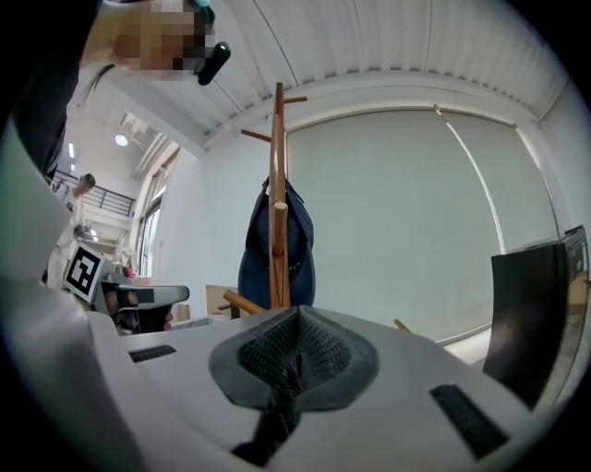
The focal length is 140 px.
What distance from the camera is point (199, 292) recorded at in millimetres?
1170

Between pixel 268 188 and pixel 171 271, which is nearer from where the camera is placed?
pixel 268 188

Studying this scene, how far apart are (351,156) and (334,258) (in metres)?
0.948

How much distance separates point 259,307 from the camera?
218 mm

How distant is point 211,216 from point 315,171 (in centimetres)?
114.3

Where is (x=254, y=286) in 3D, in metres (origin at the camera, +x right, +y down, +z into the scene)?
(-0.080, 0.098, 0.253)

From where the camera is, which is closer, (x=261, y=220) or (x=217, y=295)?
(x=261, y=220)

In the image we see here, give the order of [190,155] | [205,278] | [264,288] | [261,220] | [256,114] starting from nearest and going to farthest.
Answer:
[264,288]
[261,220]
[205,278]
[256,114]
[190,155]

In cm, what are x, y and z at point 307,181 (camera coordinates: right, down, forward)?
(10.0, -50.6, 124.5)

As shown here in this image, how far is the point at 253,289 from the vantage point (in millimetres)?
247

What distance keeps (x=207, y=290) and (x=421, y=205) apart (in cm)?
195.1

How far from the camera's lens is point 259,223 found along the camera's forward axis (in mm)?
292

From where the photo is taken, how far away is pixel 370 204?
3.285 feet

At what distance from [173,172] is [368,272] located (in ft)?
12.021

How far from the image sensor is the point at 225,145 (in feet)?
5.137

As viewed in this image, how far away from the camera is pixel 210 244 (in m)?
1.234

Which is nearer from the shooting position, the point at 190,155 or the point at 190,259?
the point at 190,259

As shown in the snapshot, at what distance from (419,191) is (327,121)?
1.245 m

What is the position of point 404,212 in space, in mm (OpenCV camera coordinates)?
(825, -174, 897)

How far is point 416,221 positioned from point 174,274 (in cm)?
258.5

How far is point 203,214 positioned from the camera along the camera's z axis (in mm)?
1381

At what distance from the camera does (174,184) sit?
77.29 inches

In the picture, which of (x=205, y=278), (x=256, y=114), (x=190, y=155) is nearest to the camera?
(x=205, y=278)
